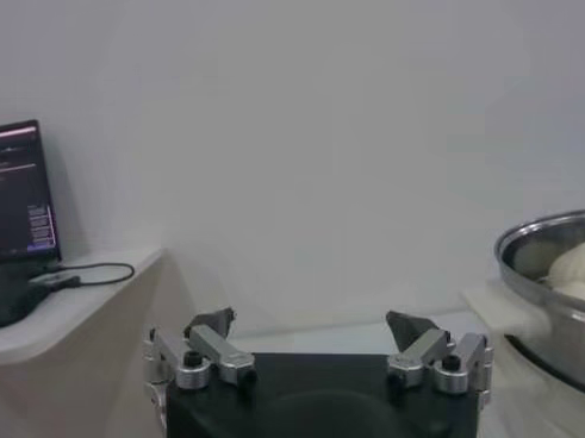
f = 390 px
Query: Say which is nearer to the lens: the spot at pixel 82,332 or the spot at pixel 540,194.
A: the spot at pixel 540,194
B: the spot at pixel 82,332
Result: A
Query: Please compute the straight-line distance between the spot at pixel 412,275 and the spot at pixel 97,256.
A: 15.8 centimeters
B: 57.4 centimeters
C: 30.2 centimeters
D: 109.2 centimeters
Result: B
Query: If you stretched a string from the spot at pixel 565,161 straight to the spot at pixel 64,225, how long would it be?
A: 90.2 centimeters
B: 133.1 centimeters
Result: A
